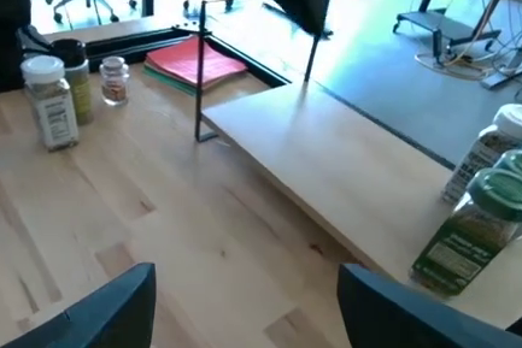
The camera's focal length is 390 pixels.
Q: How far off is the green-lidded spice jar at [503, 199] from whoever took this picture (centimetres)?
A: 27.1 centimetres
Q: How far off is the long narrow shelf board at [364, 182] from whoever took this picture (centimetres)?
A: 43.9 centimetres
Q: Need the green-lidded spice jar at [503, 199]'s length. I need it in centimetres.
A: 11.2 centimetres
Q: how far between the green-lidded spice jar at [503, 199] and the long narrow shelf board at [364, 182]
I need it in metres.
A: 0.173 metres
